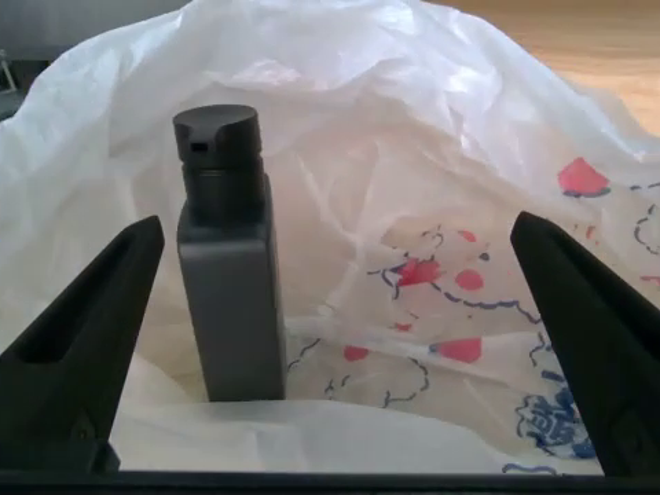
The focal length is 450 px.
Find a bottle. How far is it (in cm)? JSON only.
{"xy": [230, 282], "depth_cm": 16.1}
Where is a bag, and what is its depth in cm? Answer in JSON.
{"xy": [447, 165], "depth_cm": 28.3}
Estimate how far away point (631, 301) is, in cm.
8.6
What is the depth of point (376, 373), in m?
0.225
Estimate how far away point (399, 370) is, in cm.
22.6
